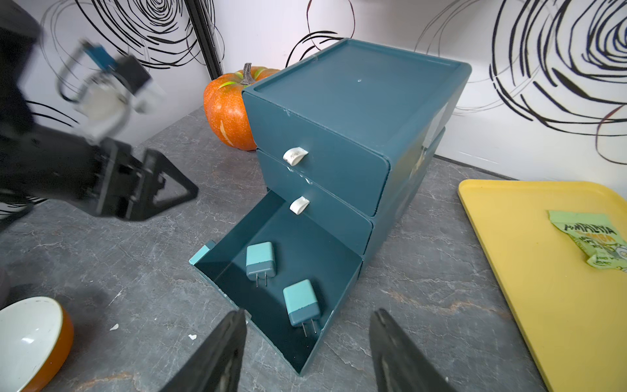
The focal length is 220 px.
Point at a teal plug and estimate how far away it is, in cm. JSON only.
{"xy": [260, 252], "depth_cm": 33.6}
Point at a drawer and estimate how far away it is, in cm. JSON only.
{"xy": [338, 218], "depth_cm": 26.2}
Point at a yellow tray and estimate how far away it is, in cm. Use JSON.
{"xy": [567, 298], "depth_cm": 30.1}
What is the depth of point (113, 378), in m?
0.273
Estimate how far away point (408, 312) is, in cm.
30.4
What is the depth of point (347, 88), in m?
0.239
